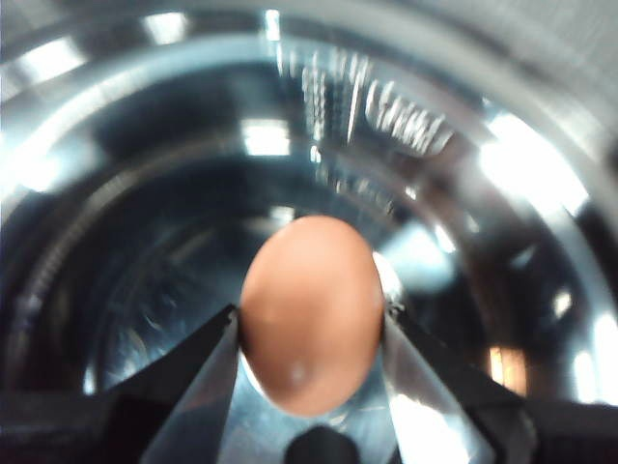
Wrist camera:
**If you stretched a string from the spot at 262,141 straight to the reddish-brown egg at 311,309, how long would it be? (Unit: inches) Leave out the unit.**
3.5

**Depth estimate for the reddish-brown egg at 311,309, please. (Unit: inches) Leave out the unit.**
4.5

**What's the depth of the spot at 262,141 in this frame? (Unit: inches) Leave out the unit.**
7.0

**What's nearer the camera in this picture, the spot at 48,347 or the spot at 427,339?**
spot at 427,339

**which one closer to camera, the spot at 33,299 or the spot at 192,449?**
spot at 192,449

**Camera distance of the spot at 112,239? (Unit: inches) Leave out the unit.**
6.9

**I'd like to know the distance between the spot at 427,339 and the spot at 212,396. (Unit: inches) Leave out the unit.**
2.1

